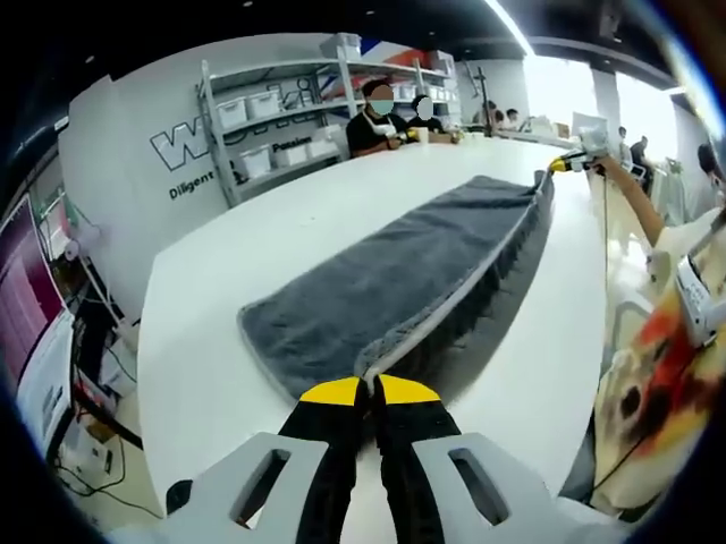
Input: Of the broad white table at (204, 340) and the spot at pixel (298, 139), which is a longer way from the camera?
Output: spot at pixel (298, 139)
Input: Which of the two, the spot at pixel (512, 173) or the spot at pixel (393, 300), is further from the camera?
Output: spot at pixel (512, 173)
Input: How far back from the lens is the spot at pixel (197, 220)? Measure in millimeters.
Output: 2079
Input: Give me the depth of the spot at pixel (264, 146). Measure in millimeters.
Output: 1953
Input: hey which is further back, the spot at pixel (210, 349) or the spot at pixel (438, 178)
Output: spot at pixel (438, 178)
